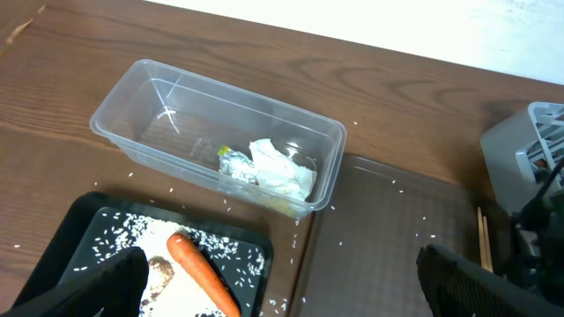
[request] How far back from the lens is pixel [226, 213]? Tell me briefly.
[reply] The depth is 42.3 cm.
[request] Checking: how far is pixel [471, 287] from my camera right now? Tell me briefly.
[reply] Its depth is about 7.1 cm.
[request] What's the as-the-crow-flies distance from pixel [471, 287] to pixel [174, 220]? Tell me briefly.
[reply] Estimated: 39.4 cm.
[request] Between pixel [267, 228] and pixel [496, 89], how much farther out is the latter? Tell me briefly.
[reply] 16.9 cm more distance.
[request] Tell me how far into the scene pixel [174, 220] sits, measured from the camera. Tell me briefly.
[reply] Approximately 40.4 cm.
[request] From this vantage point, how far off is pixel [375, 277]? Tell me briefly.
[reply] It's about 40.0 cm away.
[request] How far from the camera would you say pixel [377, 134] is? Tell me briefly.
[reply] Maybe 51.3 cm.
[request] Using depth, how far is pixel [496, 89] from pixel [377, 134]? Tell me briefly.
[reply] They're about 30.1 cm apart.
